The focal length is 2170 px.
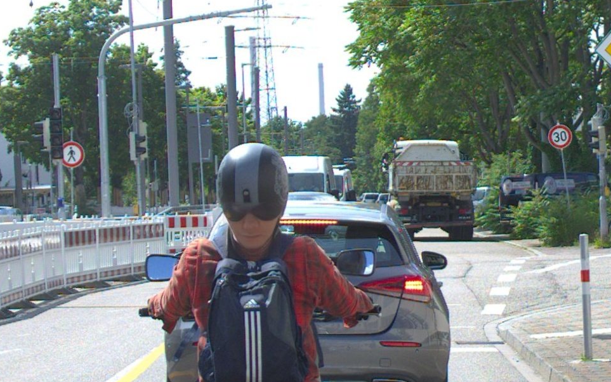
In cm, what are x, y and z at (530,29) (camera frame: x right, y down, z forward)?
(802, -572, 7732)

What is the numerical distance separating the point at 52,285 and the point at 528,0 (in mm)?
38128

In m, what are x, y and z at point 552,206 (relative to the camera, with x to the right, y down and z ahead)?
(7.37, 0.46, 64.55)

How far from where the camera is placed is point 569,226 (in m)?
54.5

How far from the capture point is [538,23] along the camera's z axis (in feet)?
256

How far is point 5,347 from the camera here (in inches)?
919

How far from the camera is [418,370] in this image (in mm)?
13193

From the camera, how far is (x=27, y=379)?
18.5 meters

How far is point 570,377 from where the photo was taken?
55.5 ft

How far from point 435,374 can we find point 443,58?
64353 mm

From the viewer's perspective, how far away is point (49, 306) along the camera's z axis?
102 ft

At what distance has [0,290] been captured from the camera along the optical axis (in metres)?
28.6

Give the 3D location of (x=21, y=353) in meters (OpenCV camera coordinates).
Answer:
(-2.85, 1.61, 21.90)

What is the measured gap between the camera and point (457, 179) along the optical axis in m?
64.9
